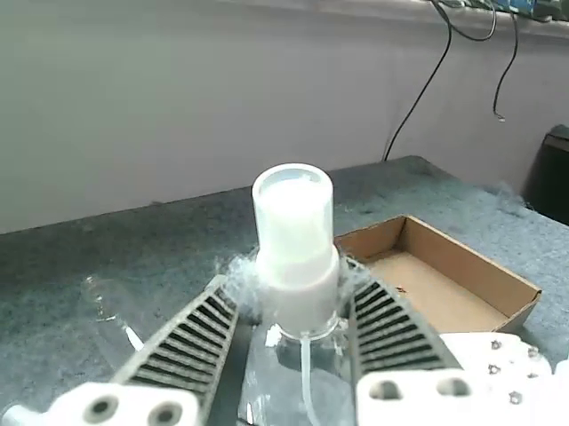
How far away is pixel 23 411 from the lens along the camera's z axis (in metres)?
0.258

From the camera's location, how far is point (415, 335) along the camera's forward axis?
0.093 m

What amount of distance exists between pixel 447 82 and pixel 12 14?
0.678 m

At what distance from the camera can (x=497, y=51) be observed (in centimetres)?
79.7

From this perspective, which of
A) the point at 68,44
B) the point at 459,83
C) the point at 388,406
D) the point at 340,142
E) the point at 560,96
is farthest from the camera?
the point at 560,96

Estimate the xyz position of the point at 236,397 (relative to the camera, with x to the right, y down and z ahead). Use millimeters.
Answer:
(-12, 46, 99)

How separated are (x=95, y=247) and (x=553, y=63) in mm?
1069

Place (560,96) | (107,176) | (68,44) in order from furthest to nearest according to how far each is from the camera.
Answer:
(560,96), (107,176), (68,44)

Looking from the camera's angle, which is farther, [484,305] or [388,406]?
[484,305]

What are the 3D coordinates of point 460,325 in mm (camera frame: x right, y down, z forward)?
(164, 105, 375)

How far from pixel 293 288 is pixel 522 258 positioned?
480mm

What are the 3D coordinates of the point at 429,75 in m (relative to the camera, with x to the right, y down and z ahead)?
(0.257, -0.241, 0.713)

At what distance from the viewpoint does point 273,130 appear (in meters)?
0.574

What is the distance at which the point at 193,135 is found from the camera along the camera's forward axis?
506mm

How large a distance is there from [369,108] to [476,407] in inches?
25.11

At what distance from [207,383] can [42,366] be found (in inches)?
10.64

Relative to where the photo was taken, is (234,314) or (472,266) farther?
(472,266)

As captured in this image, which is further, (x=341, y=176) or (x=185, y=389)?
(x=341, y=176)

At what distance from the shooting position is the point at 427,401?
0.073 metres

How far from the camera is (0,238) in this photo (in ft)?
1.390

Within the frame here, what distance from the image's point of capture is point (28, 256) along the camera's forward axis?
1.318 ft

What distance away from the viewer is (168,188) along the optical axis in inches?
20.45

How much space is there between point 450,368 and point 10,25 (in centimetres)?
43.5
